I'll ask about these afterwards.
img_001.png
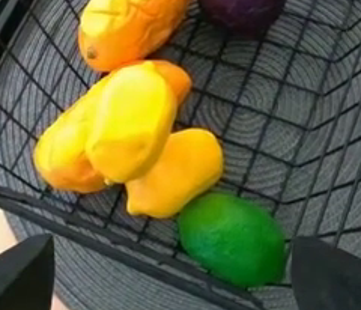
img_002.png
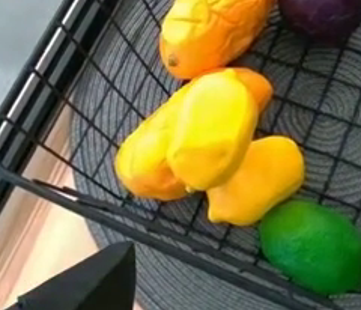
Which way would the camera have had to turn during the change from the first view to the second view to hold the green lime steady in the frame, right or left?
right
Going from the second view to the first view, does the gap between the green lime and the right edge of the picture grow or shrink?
grow
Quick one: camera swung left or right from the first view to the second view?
left
